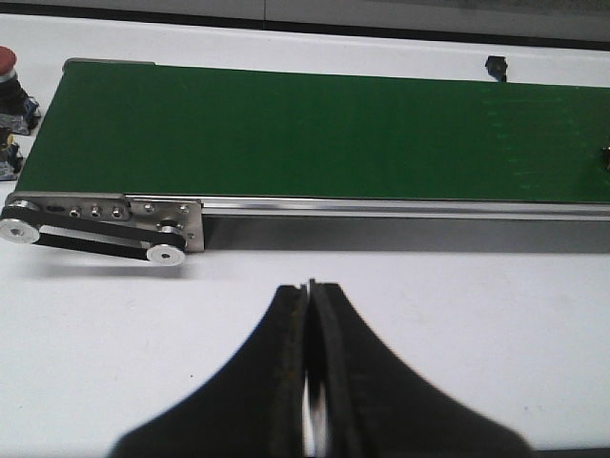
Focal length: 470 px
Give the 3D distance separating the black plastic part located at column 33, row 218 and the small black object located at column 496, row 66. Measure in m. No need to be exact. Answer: I get 0.52 metres.
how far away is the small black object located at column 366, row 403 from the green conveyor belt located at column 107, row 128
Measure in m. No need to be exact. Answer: That's roughly 0.36 metres.
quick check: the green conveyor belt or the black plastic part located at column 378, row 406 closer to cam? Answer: The black plastic part is the nearer one.
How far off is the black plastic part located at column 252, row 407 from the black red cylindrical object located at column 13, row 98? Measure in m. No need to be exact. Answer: They're about 0.46 metres apart.
